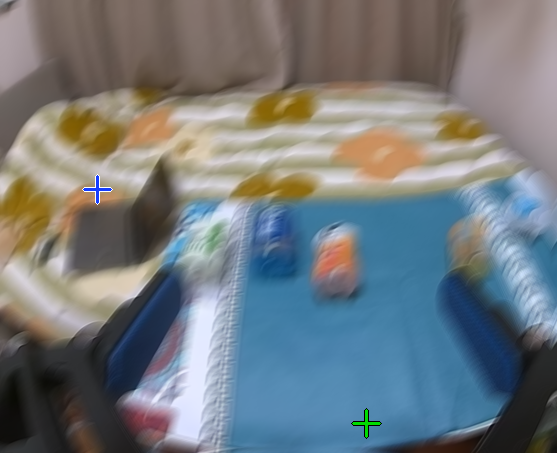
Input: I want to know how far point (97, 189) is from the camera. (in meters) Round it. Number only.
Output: 0.92
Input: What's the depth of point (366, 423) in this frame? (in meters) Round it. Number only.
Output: 0.27
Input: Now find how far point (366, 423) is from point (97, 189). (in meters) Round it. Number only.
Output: 1.02
